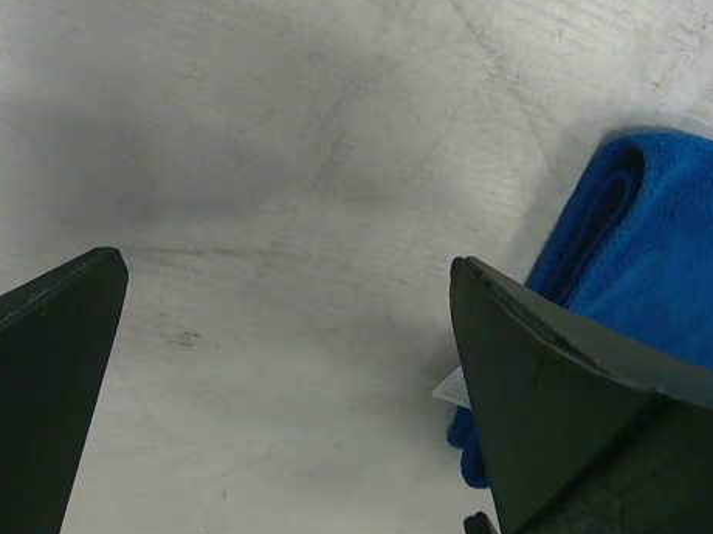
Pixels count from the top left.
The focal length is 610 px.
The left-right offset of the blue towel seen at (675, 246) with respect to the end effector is 134 millimetres to the right.
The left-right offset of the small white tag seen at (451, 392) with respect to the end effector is 62 millimetres to the right.
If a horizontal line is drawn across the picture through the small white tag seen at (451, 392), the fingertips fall above it.
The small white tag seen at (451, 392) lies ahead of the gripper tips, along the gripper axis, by 11 millimetres.
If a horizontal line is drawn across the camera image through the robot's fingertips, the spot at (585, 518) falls below it.
